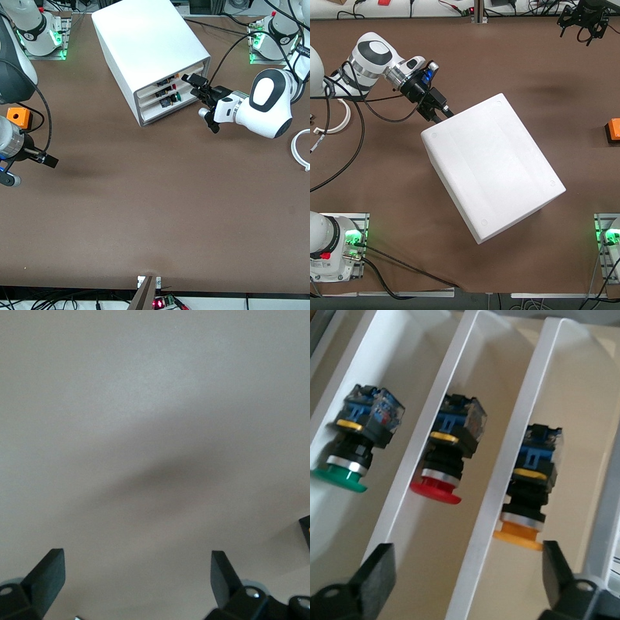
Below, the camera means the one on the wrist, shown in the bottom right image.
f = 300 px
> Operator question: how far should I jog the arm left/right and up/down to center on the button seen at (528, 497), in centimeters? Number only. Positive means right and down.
[3.5, -2.3]
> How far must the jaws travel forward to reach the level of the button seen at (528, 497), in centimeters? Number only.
2.8
